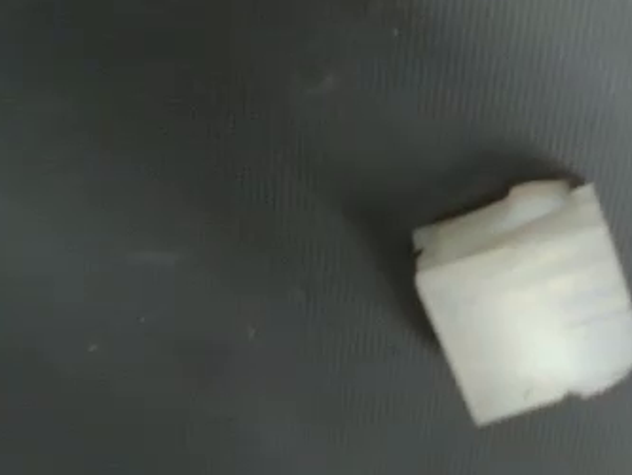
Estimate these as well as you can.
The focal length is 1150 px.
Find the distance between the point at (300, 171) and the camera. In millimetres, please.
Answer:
about 146 millimetres
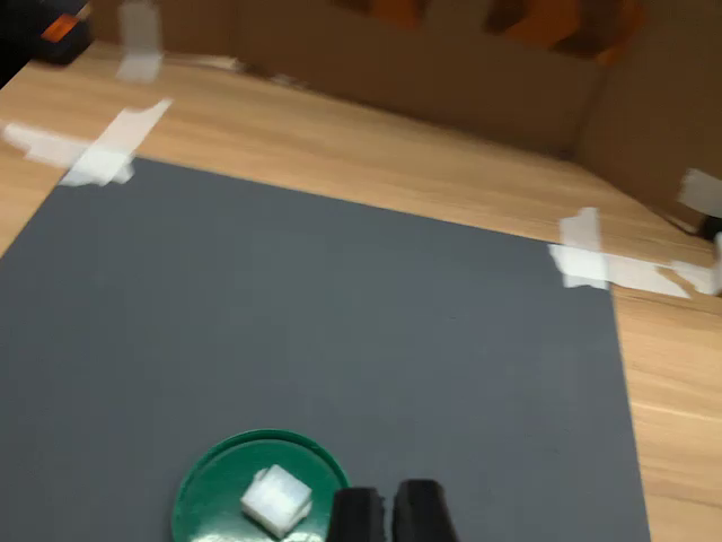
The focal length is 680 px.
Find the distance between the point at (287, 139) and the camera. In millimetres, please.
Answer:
about 570 millimetres
